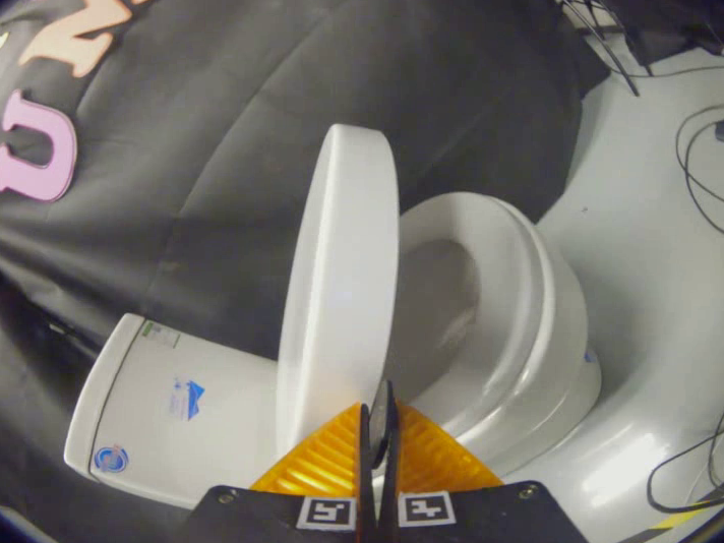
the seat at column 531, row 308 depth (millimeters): 215
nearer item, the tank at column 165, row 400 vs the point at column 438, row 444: point at column 438, row 444
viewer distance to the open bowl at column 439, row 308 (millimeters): 387
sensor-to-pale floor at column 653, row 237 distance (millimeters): 412
